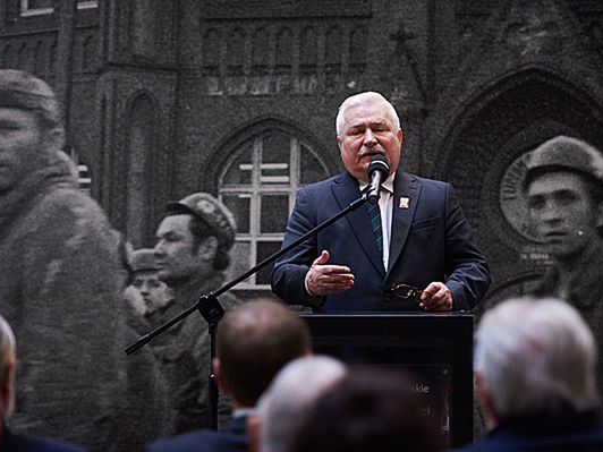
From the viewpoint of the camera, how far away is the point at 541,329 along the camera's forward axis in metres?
4.37

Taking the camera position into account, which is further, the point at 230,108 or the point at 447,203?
the point at 230,108

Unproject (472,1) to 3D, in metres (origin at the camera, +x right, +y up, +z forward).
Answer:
(1.41, 1.86, 16.80)

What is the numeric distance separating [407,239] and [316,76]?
803cm

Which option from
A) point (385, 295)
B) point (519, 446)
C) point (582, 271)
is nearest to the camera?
point (519, 446)

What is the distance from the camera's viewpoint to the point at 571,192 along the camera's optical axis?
16041 mm

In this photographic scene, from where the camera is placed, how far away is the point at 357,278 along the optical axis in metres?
8.91

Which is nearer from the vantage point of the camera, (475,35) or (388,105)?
(388,105)

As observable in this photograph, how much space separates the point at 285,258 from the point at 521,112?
24.5ft

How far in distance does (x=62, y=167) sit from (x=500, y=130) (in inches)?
145

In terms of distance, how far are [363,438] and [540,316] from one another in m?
1.05

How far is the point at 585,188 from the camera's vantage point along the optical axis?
52.5 ft

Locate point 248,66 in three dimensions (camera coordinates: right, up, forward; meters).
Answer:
(-0.44, 1.34, 17.07)

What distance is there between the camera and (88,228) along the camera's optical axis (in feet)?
55.1

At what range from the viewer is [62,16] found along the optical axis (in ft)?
57.1

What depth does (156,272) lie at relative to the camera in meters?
16.6

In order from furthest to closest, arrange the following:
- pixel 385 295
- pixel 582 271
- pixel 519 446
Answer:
pixel 582 271 > pixel 385 295 > pixel 519 446

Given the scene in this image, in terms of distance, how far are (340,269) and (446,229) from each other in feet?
3.98

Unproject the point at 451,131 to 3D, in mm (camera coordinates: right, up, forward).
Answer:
(1227, 769, 16585)

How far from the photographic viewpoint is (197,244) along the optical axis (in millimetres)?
16646

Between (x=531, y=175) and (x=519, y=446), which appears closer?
(x=519, y=446)

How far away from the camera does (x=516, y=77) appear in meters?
16.5

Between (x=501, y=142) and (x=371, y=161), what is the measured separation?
7.61 m
